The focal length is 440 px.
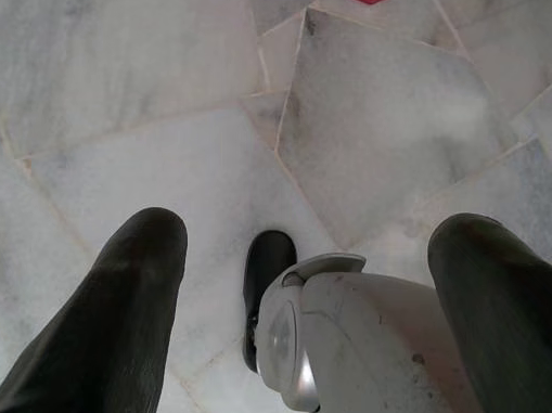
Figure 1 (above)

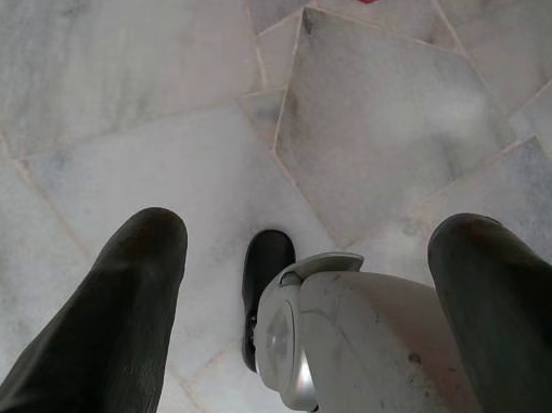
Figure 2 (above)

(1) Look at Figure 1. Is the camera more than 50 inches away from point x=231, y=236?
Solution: No
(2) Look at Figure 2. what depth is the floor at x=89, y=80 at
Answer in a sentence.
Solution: The depth is 24.0 inches.
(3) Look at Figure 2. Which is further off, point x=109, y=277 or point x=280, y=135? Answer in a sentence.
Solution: The farther one is point x=280, y=135.
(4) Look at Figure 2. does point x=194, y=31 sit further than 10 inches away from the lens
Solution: Yes
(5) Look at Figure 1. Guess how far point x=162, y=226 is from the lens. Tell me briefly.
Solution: About 3.7 inches from the camera.
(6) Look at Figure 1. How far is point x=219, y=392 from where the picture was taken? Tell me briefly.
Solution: Approximately 24.3 inches.
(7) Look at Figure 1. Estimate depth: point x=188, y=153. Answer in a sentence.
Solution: The depth is 24.3 inches.
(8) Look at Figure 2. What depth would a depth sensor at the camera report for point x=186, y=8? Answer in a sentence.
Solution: Point x=186, y=8 sits about 24.3 inches away.
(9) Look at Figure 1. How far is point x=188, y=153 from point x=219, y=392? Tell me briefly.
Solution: Straight line: 13.4 inches.
